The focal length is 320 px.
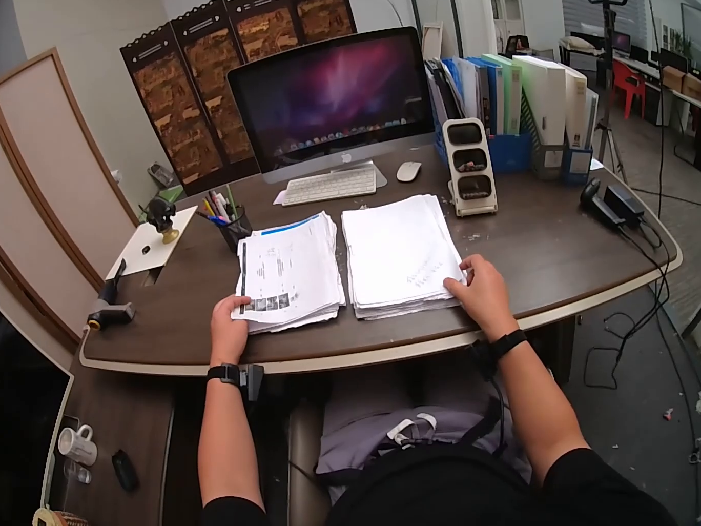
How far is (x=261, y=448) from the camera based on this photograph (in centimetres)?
93.0

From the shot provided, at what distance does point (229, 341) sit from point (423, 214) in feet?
1.622

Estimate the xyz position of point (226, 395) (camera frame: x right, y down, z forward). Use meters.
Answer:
(-0.197, 0.212, 0.448)

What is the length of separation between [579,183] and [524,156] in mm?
190

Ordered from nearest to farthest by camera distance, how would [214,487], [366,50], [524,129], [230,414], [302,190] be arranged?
[214,487]
[230,414]
[366,50]
[524,129]
[302,190]

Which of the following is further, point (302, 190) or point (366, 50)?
point (302, 190)

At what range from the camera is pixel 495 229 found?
2.232 feet

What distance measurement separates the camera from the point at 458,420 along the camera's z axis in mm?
503

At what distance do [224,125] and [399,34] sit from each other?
7.265 ft

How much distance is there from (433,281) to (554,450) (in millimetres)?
373

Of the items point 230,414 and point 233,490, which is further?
point 230,414

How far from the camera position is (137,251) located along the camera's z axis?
943 millimetres

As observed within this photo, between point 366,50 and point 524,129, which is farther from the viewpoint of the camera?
point 524,129

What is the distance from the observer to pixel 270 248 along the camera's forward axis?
0.756 metres

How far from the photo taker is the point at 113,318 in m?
0.691

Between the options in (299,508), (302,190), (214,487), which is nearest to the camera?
(214,487)

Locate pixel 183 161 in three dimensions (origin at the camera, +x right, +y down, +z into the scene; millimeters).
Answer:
(-1511, -923, 2488)

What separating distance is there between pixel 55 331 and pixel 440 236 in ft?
4.844

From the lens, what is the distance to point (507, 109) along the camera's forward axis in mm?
708

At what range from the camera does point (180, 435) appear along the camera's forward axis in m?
0.576

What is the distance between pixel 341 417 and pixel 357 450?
0.103 m

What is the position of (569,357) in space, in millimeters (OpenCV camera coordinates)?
(745, 320, 851)

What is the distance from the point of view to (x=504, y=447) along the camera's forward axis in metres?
0.440
